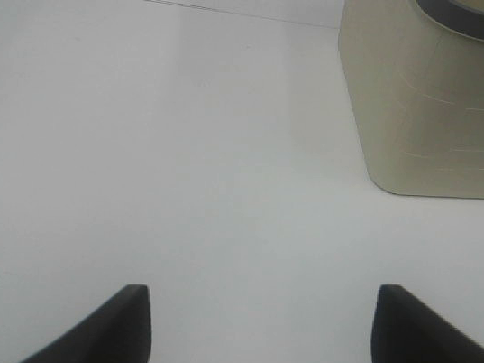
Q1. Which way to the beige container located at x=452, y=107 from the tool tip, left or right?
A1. Right, that's it.

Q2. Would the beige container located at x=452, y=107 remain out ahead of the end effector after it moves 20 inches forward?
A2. No.

